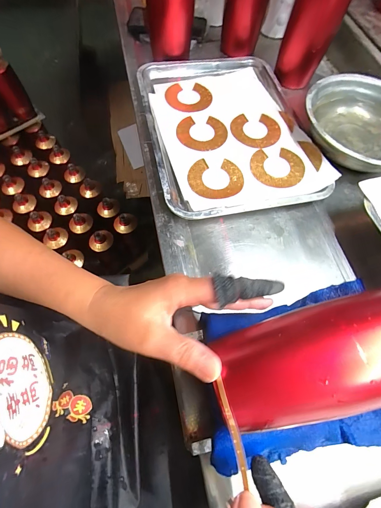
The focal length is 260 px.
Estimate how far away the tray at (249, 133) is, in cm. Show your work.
Endpoints: (158, 172), (339, 173)
Real span ≈ 29.8 cm
Apparent span = √((339 - 158)² + (173 - 172)²) = 181 px
Distance = focal length · real span / apparent span = 260 · 29.8 / 181 = 42.8 cm
